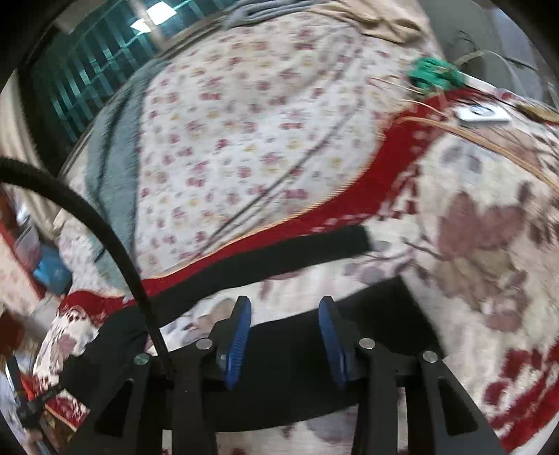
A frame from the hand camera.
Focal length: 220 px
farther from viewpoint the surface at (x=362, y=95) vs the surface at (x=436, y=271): The surface at (x=362, y=95)
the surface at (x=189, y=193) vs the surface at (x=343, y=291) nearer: The surface at (x=343, y=291)
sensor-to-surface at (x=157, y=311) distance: 13 inches
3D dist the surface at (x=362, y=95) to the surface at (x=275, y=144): 9 inches
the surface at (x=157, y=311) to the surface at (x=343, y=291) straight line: 13 inches
